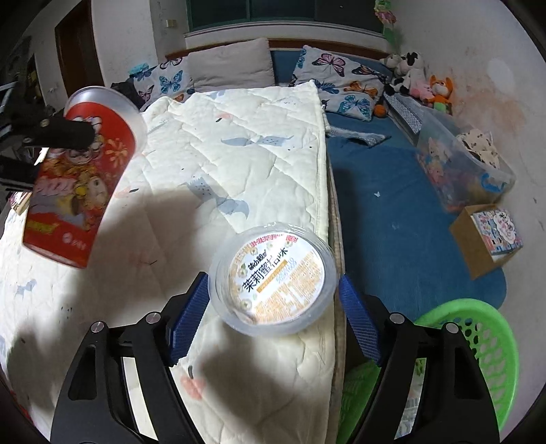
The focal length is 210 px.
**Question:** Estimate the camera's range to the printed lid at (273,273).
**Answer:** 11.8 cm

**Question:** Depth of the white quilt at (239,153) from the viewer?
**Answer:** 24.4 cm

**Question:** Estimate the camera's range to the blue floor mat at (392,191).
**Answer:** 64.0 cm

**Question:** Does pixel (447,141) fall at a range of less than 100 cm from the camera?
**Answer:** yes

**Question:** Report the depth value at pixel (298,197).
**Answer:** 19.3 cm

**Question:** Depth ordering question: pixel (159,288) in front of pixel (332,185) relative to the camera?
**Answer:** yes

